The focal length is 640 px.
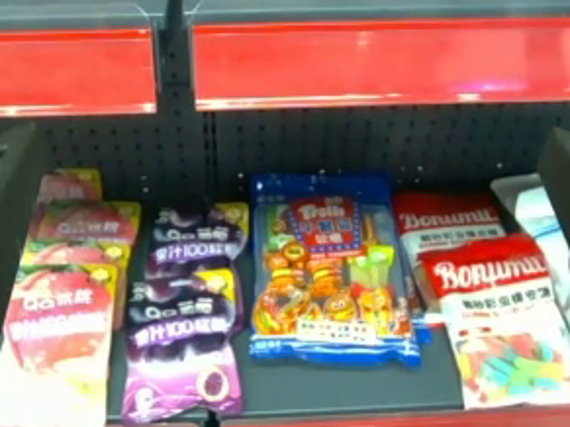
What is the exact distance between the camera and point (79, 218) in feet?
2.370

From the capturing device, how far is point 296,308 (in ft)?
2.060

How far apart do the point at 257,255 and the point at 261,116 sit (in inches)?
6.14

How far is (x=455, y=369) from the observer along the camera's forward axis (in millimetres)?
627

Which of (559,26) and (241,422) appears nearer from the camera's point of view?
(559,26)

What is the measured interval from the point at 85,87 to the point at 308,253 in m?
0.414

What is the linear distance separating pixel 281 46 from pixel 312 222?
1.388 ft

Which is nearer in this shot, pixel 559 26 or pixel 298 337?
pixel 559 26

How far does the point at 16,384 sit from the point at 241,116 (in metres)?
0.356

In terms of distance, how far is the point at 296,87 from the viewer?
0.974 ft

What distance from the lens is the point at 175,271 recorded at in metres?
0.678

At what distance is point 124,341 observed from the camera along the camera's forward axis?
0.630 m

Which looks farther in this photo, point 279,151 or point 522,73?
point 279,151

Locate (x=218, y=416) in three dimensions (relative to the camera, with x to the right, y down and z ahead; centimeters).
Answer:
(-6.0, 18.5, 58.2)

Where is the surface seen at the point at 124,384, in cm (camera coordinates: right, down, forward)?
(-15.1, 16.2, 59.5)

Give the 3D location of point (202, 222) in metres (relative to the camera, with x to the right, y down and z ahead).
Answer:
(-0.094, 0.011, 0.722)

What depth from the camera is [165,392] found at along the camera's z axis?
583 millimetres

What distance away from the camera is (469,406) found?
602 mm

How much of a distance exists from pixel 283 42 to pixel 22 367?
1.481 ft

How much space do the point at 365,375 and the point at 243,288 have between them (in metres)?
0.151

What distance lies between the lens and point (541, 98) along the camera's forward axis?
31.1 centimetres
